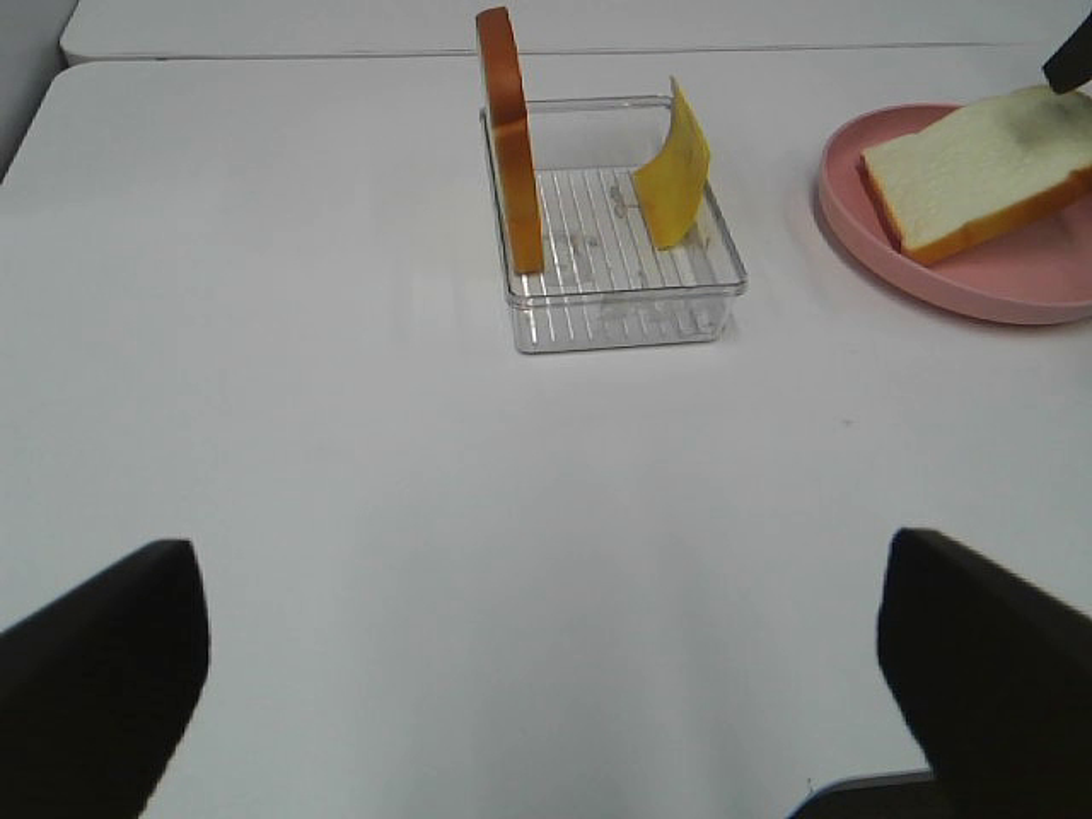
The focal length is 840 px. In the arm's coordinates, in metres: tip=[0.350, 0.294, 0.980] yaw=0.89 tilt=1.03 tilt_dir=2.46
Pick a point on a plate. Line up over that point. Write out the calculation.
Plate: pixel (956, 290)
Going straight down, the gripper lands: below the image
Gap right in the image ≈ 0.241 m
Gap up in the image ≈ 0.285 m
Image right, in the arm's axes = (cos(yaw), sin(yaw)) = (cos(0.89), sin(0.89)) = (0.629, 0.777)
Image up, in the arm's axes = (-sin(yaw), cos(yaw)) = (-0.777, 0.629)
Move = gap right × image right + gap up × image up = 0.241 × (0.629, 0.777) + 0.285 × (-0.777, 0.629) = (-0.070, 0.367) m
New position = tip + move = (0.350, 0.294) + (-0.070, 0.367) = (0.280, 0.661) m
Length of the move = √((-0.070)² + 0.367²) = 0.374 m
Already lined up (within 0.02 m)? 0.374 ≥ 0.02, so no
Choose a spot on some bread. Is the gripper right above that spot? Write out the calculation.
Bread: pixel (499, 137)
Going straight down, the gripper lands: below the image
Gap right in the image ≈ -0.019 m
Gap up in the image ≈ 0.322 m
Image right, in the arm's axes = (cos(yaw), sin(yaw)) = (cos(0.89), sin(0.89)) = (0.629, 0.777)
Image up, in the arm's axes = (-sin(yaw), cos(yaw)) = (-0.777, 0.629)
Move = gap right × image right + gap up × image up = -0.019 × (0.629, 0.777) + 0.322 × (-0.777, 0.629) = (-0.262, 0.188) m
New position = tip + move = (0.350, 0.294) + (-0.262, 0.188) = (0.088, 0.482) m
Length of the move = √((-0.262)² + 0.188²) = 0.322 m
Lined up (within 0.02 m)? 0.322 ≥ 0.02, so no
